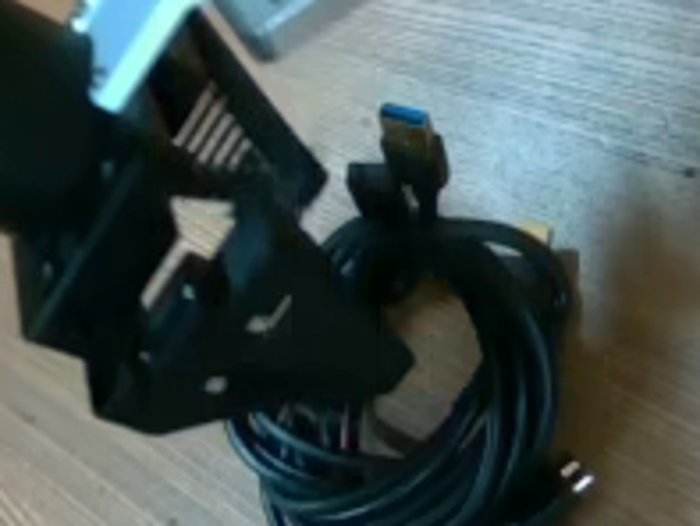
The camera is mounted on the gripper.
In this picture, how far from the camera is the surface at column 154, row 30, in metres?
0.276
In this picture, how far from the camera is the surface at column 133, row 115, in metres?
0.282
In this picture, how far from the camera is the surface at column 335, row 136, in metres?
0.434
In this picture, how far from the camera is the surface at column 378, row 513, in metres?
0.336
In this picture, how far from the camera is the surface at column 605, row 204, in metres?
0.353
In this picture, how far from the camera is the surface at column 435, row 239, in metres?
0.338
